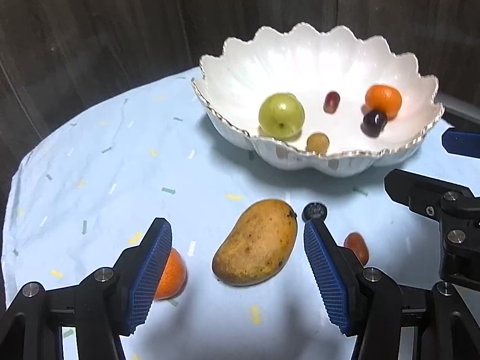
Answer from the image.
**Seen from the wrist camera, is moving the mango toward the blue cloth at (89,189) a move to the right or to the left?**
left

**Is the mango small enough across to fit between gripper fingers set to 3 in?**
yes

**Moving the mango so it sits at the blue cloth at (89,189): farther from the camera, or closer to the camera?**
farther

